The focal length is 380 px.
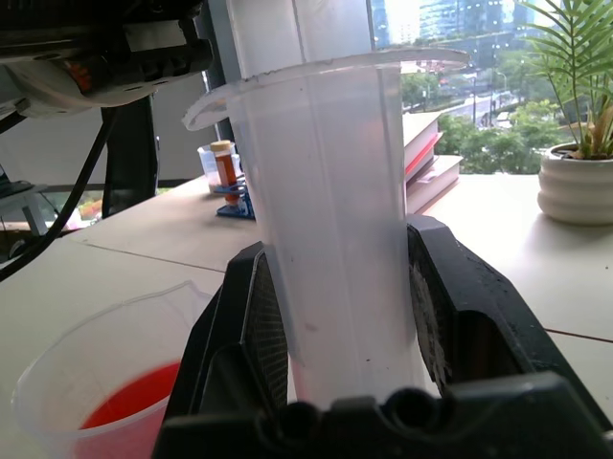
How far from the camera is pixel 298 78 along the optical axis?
0.07 metres

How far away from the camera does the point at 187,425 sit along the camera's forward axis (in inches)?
2.27

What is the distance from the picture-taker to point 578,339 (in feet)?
0.84

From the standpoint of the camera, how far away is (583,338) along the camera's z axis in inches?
10.13

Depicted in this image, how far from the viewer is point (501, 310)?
2.44 inches

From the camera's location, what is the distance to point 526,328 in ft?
0.20

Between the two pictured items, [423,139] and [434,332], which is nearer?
[434,332]

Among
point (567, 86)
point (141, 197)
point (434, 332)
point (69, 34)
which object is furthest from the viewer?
point (141, 197)

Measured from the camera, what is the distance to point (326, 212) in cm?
7.8

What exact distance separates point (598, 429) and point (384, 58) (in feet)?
0.22

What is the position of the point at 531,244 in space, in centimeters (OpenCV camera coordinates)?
(23.7, 1.6, 38.7)

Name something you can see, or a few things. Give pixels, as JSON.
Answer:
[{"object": "clear barrel", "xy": [336, 240]}]

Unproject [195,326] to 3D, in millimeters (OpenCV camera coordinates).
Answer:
(-19, 18, 69)

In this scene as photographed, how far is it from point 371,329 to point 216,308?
0.04m

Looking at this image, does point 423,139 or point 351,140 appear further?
point 423,139

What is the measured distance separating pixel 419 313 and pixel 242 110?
0.187 ft

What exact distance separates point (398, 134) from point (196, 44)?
82 mm

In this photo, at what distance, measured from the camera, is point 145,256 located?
0.51 meters
